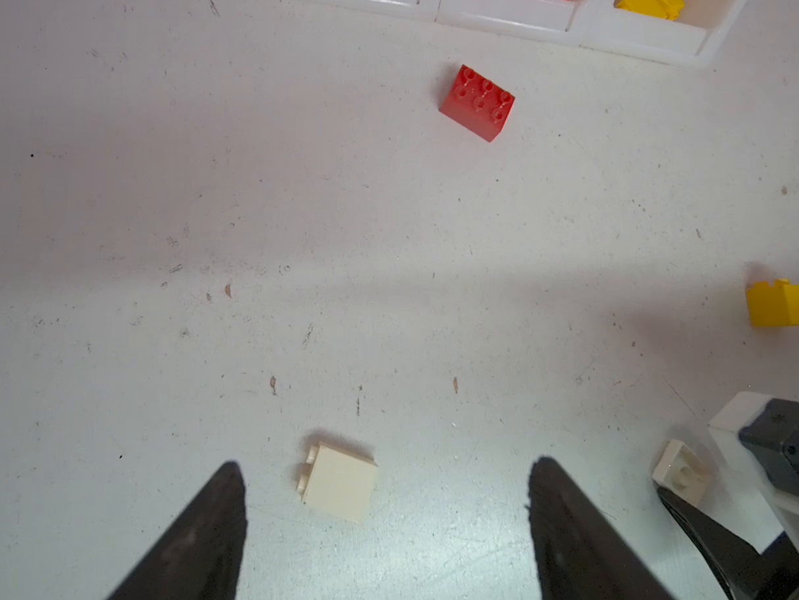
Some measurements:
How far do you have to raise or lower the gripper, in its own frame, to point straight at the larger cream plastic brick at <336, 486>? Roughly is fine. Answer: down 15 cm
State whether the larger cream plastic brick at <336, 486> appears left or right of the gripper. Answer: left
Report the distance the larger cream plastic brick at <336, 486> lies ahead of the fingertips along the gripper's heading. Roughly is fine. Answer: 11 cm
